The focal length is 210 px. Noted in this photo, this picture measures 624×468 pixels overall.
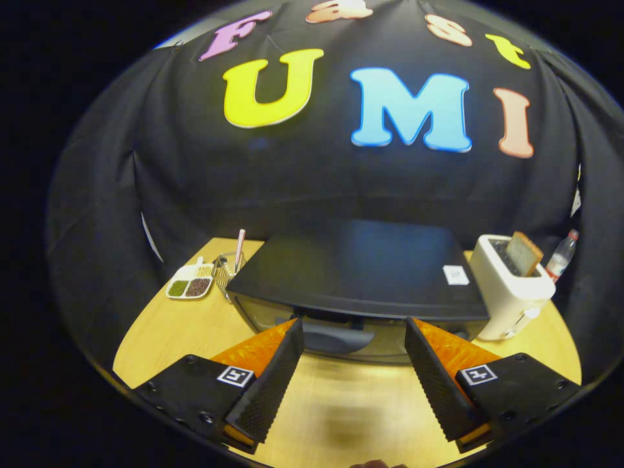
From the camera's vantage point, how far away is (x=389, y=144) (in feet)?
1.692

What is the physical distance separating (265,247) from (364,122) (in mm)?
476

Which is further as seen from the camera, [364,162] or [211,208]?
[211,208]

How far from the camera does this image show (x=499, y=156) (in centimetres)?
42.3

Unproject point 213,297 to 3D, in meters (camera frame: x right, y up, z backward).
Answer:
(-0.246, -0.168, -0.443)

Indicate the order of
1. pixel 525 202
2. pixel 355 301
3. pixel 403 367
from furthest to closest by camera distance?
pixel 525 202
pixel 403 367
pixel 355 301

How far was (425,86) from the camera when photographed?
39.6 centimetres

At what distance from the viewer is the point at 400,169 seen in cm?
54.2

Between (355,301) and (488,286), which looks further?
(488,286)

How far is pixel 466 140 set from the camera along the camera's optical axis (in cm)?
44.1

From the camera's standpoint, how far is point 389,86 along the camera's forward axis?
1.405 feet

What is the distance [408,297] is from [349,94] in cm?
61.0

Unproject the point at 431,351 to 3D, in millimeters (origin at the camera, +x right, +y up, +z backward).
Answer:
(59, -74, -81)

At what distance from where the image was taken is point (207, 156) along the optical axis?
63.8 cm

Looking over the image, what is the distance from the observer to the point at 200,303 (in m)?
0.422

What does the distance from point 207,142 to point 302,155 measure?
0.378 m

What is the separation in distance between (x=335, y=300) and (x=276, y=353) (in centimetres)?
11.9

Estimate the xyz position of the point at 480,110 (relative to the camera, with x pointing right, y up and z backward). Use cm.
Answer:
(49.1, 46.5, -37.3)

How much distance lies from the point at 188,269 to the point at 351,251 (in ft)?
1.609

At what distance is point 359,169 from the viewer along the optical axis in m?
0.570

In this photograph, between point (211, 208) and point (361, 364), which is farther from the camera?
point (211, 208)

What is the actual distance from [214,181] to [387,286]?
2.291ft

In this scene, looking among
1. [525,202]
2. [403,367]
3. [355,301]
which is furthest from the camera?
[525,202]
